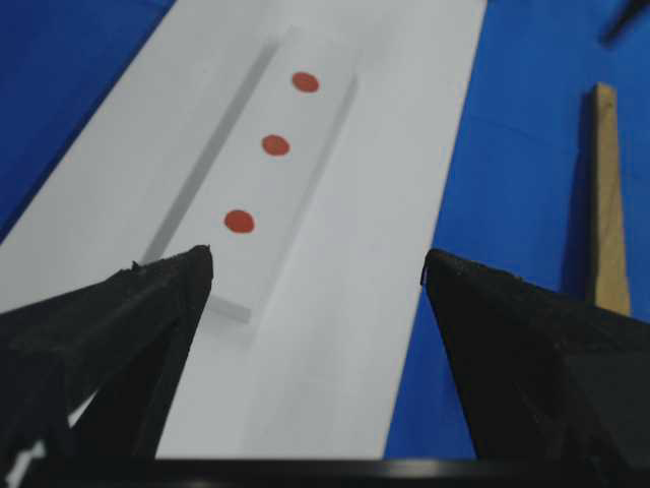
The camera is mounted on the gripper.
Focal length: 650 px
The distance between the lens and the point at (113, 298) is 12 centimeters.
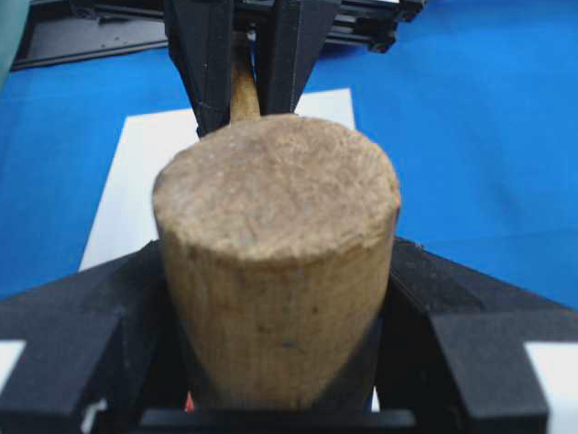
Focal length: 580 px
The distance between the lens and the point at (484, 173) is 47 centimeters.
